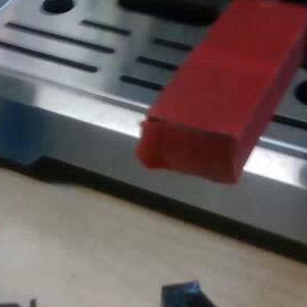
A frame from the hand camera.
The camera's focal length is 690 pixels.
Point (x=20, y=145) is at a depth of 336 mm.
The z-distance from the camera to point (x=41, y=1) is 372 mm.
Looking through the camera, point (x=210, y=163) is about 146 mm away.
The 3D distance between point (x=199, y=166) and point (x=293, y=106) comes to 159 mm.
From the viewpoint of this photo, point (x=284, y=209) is 281 mm away.
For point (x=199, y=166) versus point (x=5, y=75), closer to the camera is point (x=199, y=166).
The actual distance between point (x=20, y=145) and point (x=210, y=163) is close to 205 mm.
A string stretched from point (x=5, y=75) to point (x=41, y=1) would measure 61 mm.
